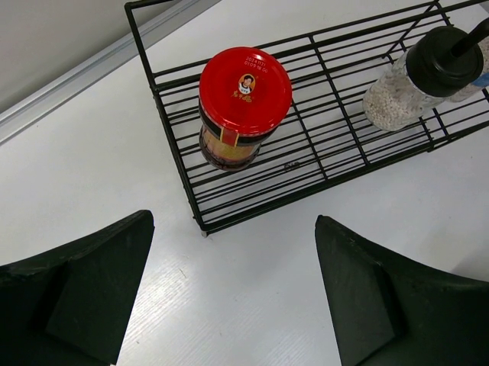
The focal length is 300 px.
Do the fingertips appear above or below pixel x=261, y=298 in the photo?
Above.
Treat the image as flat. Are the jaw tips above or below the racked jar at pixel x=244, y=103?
Below.
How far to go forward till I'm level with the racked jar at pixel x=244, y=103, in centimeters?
9.2 centimeters.
